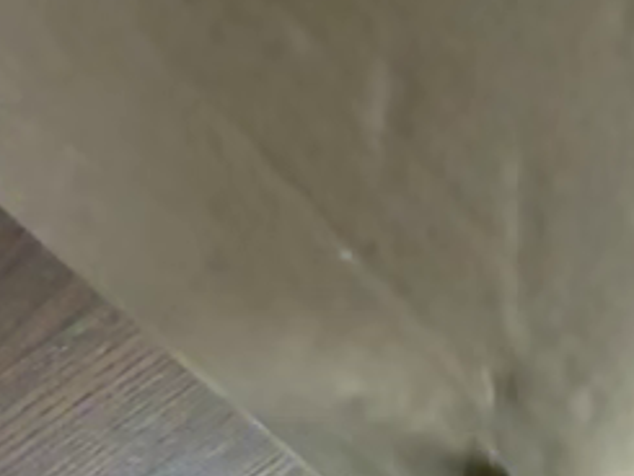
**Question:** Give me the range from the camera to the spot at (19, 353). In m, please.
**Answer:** Approx. 0.205 meters.

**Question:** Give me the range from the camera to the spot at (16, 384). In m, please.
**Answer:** Approx. 0.207 meters.

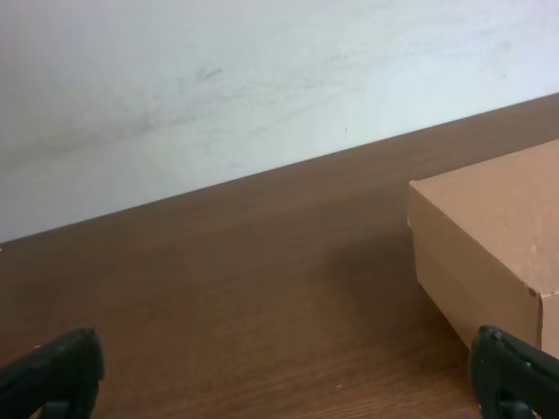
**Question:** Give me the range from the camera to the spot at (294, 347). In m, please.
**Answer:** Approx. 0.309 meters.

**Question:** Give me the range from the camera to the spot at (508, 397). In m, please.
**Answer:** Approx. 0.079 meters.

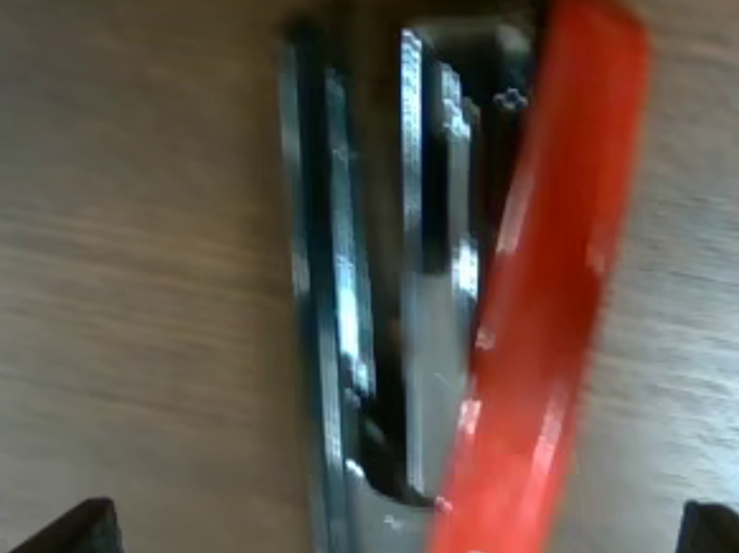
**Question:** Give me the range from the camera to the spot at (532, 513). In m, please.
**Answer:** Approx. 0.110 meters.

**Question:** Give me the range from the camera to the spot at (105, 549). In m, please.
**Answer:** Approx. 0.091 meters.

